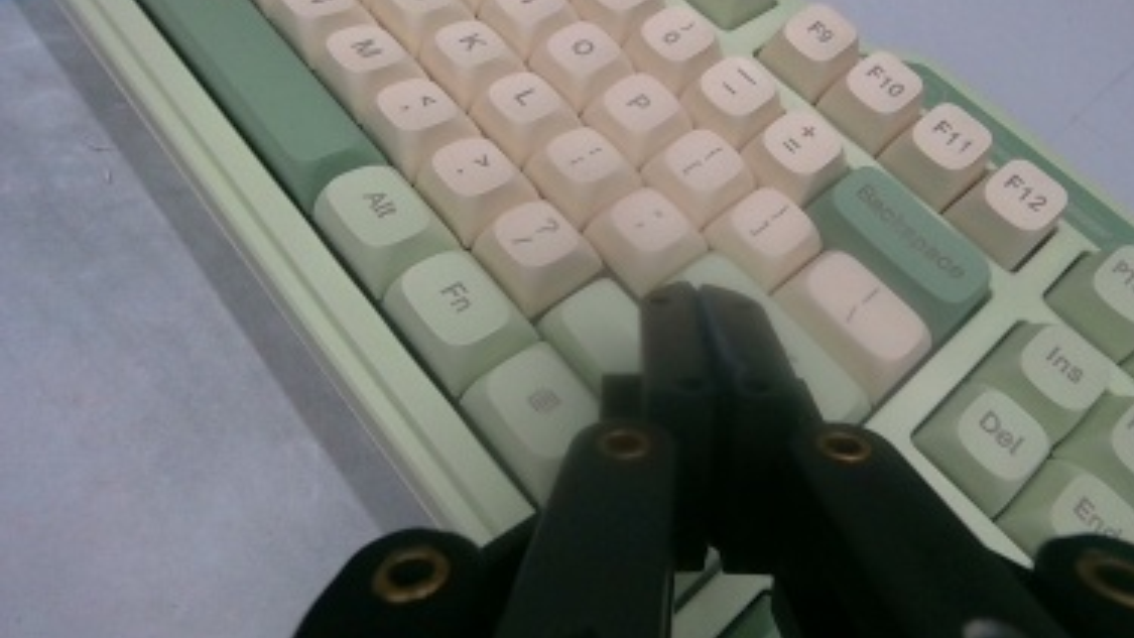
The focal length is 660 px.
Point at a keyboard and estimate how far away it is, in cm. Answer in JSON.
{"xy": [488, 143], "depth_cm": 12.7}
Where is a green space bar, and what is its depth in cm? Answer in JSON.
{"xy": [300, 131], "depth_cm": 12.2}
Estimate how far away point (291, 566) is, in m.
0.111
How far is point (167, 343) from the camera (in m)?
0.126
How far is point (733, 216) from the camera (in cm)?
12.7
